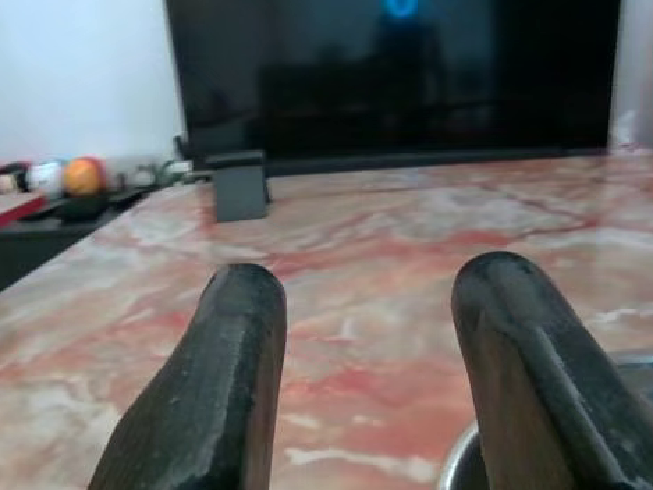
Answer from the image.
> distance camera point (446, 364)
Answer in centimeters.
It's roughly 35.0 centimeters from the lens.
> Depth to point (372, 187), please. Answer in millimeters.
About 804 millimeters.
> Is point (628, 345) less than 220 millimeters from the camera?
no
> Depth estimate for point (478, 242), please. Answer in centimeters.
Estimated at 54.4 centimeters.
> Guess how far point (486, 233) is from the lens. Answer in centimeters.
About 56.8 centimeters.
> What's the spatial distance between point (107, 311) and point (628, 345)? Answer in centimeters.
roughly 39.3 centimeters
